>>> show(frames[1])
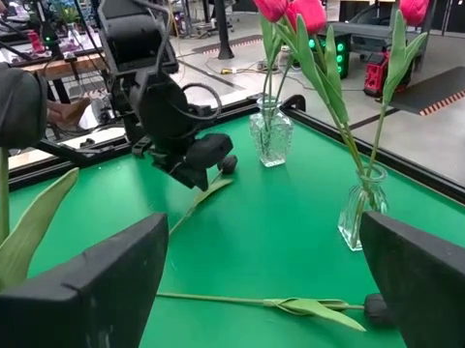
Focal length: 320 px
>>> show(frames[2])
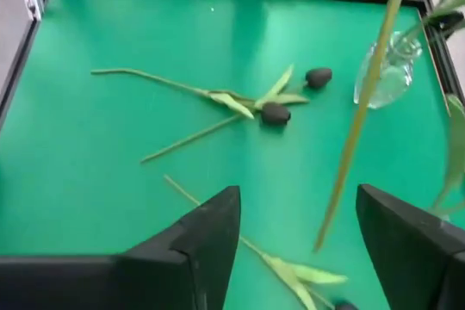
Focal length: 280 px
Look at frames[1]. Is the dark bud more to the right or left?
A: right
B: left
B

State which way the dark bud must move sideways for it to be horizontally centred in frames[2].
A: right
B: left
B

